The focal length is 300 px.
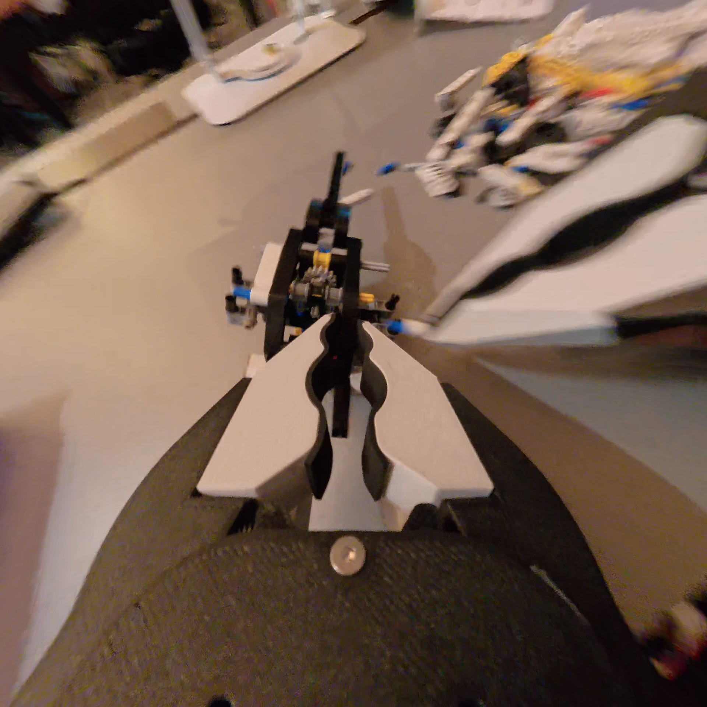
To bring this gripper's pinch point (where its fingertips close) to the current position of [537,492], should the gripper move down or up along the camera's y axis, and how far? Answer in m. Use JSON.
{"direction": "down", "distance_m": 0.044}

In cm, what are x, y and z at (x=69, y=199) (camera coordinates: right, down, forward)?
(-35.4, -19.2, 37.0)

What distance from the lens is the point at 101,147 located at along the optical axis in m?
0.415

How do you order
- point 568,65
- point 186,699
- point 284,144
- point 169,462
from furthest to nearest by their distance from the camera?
point 284,144
point 568,65
point 169,462
point 186,699

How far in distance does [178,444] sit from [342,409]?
7.7 centimetres

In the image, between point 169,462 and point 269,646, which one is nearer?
point 269,646

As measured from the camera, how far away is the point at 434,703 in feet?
0.120

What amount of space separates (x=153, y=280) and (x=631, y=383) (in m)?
0.346

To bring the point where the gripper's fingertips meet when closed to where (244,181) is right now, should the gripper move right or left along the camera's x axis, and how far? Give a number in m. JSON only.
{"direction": "left", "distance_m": 0.110}

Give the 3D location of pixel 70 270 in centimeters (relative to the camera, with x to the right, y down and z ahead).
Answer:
(-28.8, -8.4, 30.1)

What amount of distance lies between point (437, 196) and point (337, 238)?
0.117 metres

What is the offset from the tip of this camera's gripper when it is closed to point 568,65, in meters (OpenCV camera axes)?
(0.171, -0.215, 0.084)

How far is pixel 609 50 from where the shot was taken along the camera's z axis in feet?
0.772

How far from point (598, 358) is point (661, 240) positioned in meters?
0.091

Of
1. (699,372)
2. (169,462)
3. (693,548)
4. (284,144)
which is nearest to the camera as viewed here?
(169,462)

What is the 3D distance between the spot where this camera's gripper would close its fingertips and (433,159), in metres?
0.184

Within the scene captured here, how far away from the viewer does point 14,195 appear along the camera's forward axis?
1.103 ft

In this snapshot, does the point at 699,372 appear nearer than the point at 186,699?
No

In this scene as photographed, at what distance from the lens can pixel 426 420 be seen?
8.1 centimetres

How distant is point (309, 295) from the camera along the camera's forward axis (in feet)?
0.467

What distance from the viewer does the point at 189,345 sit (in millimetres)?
223

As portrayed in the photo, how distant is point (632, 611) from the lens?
112mm

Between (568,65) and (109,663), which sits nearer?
(109,663)

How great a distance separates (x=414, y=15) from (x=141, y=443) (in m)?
0.561

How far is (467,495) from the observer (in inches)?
2.51

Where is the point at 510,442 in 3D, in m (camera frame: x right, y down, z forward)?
(0.040, 0.022, 0.075)

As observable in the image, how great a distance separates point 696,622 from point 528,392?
3.92 inches
